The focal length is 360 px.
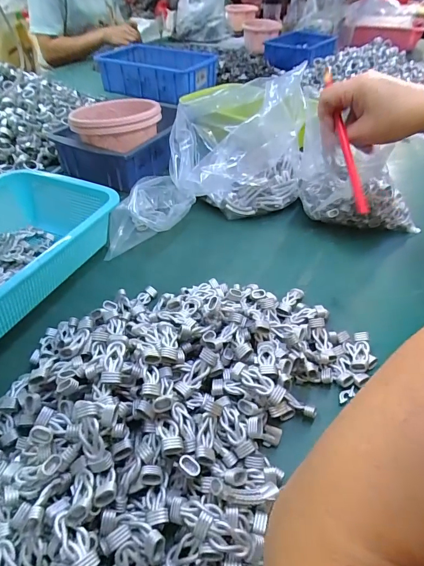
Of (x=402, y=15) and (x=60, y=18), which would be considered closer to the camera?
(x=402, y=15)

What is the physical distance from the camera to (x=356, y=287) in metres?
0.444

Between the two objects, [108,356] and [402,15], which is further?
[402,15]

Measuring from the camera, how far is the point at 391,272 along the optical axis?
46.7 centimetres

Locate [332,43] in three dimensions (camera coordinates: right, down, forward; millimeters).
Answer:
(369, -733, 1105)

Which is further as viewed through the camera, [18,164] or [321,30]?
[321,30]

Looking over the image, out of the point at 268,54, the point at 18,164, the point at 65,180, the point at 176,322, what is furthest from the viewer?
the point at 268,54

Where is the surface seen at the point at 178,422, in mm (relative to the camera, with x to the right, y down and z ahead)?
(-25, 104, 269)

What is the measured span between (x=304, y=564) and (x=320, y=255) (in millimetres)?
441

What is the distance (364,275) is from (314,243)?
0.086 m

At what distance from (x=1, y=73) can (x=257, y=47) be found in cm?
85.3

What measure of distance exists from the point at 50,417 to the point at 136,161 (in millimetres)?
445

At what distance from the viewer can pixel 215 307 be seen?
0.334m

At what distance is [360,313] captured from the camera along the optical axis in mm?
413

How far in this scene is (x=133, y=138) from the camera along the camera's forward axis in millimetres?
601

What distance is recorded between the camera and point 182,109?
52.7 centimetres

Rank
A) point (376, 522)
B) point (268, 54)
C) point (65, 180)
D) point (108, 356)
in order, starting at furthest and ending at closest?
point (268, 54) → point (65, 180) → point (108, 356) → point (376, 522)

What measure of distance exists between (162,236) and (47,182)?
179 millimetres

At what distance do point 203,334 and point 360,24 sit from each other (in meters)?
1.226

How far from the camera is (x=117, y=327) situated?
1.140 ft

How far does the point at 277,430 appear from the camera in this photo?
298 mm

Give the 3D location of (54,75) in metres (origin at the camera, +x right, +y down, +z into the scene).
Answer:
(-0.496, -0.653, 1.138)

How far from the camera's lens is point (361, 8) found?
1061mm
